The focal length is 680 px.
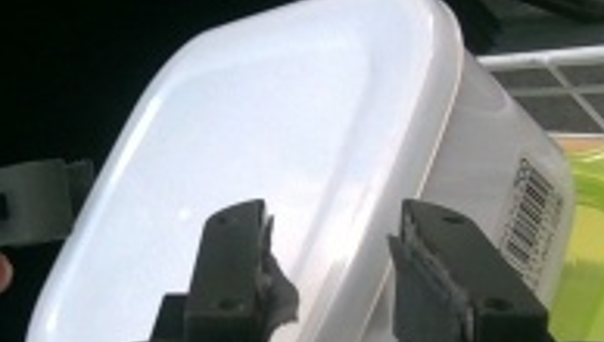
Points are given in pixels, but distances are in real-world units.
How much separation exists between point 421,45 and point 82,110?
1098mm

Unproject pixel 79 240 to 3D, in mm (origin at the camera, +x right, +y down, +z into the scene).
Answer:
(-70, 22, 210)

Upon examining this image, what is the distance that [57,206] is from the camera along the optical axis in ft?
0.653

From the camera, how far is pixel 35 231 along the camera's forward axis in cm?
19.5

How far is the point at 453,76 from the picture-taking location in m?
0.108

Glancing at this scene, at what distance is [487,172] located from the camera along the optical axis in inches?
4.78

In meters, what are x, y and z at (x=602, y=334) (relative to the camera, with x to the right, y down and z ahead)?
(0.060, 0.033, 0.136)

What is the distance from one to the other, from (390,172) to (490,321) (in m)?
0.036

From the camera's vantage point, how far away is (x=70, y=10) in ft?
3.632

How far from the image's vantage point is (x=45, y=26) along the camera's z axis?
108.7 cm

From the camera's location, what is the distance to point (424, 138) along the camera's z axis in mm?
103

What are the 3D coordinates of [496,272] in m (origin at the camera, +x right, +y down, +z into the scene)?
(0.022, 0.011, 0.076)

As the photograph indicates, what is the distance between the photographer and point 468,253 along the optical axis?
8.0cm

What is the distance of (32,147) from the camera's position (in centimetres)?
108.7

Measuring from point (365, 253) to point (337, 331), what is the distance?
0.039 feet
